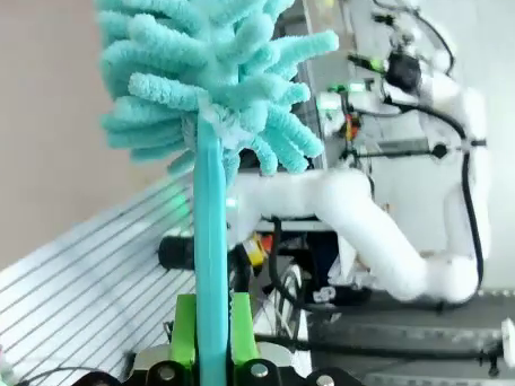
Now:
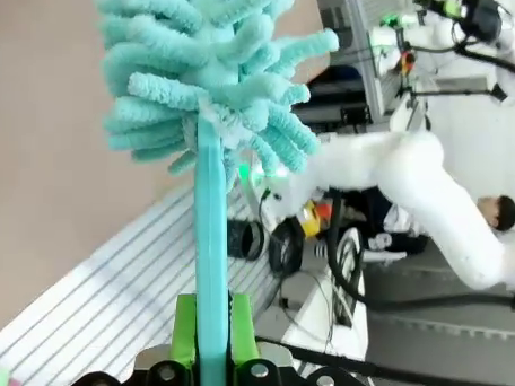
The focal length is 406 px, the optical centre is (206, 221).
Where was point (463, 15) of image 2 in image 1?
[386, 68]
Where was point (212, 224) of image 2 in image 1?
moved
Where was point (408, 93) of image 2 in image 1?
[352, 155]
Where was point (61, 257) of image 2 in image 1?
[60, 223]
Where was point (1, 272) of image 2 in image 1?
[15, 223]
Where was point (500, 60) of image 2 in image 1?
[421, 106]
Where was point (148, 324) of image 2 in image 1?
[113, 320]
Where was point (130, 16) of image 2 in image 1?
moved
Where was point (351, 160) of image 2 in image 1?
[290, 193]
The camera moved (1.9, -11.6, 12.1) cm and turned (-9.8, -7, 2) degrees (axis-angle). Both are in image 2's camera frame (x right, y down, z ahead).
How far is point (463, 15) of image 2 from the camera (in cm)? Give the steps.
Same point in image 1: (386, 68)
Lens distortion: too large to triangulate
Depth ≈ 55.5 cm
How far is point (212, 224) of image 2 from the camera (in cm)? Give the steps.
Same point in image 1: it moved, so can't triangulate
Depth ≈ 11.8 cm
